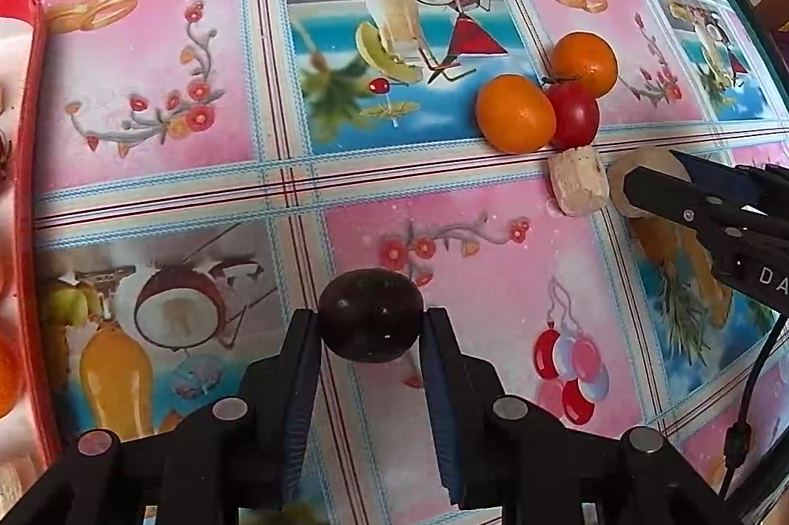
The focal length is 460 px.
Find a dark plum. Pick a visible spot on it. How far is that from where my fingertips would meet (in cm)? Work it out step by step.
Where the fingertips would meet: at (367, 322), depth ≈ 13.1 cm
Dark plum: at (369, 316), depth ≈ 10.9 cm
Forward = object depth - fingertip depth = 10.9 - 13.1 = -2.2 cm
Right of the fingertips ≈ 0.1 cm
Down from the fingertips ≈ -0.7 cm
Distance = sqrt(forward^2 + right^2 + down^2) = sqrt((-2.2)^2 + 0.1^2 + (-0.7)^2) = 2.3 cm
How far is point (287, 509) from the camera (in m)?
0.131
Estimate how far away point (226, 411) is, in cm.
7.5
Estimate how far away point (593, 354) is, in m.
0.174
